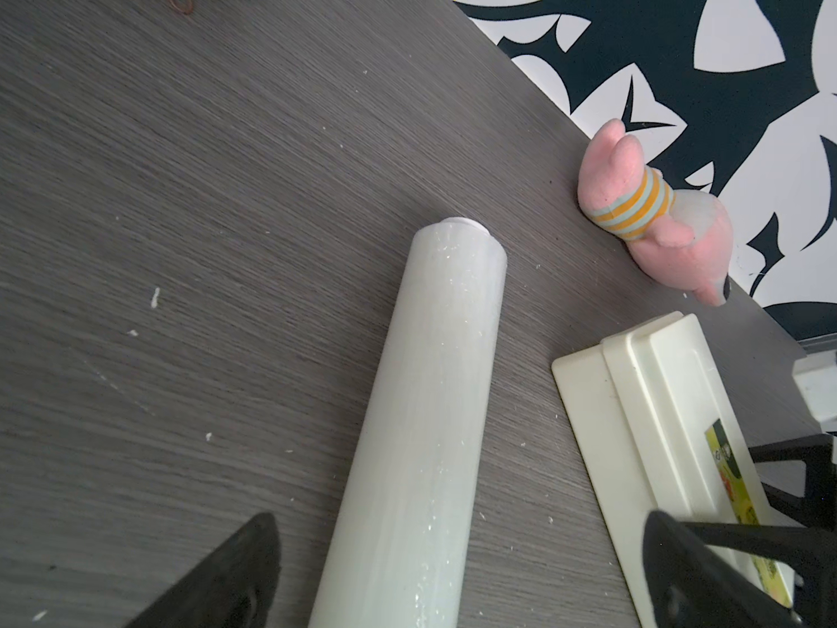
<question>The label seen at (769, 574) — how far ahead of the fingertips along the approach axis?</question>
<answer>90 mm more.</answer>
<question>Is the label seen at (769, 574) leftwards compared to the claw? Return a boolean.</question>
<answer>False</answer>
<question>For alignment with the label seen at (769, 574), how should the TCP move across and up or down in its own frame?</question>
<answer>Go 212 mm right and 165 mm down.</answer>
